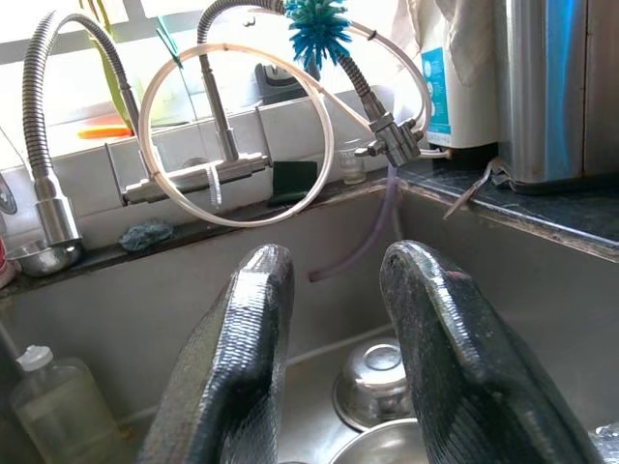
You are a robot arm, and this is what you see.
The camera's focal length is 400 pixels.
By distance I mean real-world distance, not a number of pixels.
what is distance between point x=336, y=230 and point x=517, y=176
Looks like 0.239 meters.
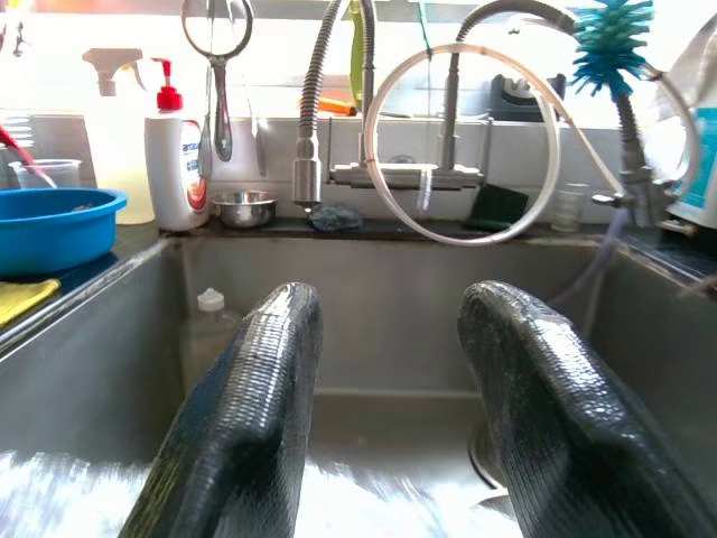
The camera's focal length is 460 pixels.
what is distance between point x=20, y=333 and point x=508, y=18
Looks like 0.516 meters.
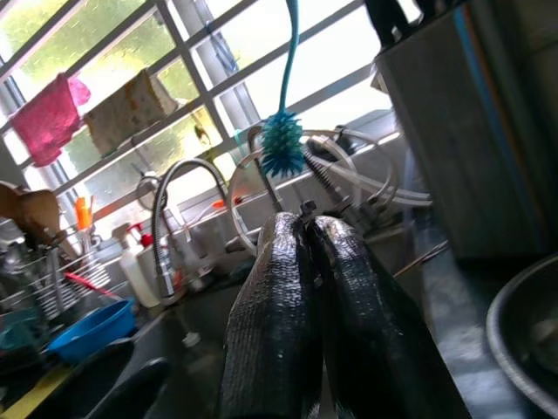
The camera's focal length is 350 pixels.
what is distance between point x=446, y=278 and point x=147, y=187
Looks like 0.657 meters.
